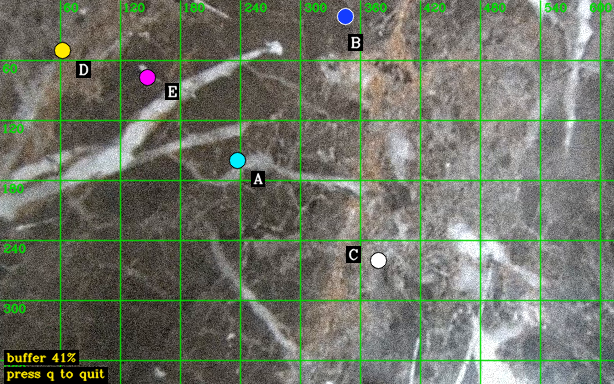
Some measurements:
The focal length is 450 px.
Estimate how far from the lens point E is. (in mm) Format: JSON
{"estimate_mm": 132}
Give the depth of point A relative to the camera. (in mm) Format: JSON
{"estimate_mm": 123}
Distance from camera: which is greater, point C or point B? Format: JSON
{"estimate": "point B"}
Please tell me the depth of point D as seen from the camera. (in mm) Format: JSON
{"estimate_mm": 135}
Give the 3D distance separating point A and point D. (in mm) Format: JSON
{"estimate_mm": 54}
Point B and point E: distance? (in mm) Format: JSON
{"estimate_mm": 57}
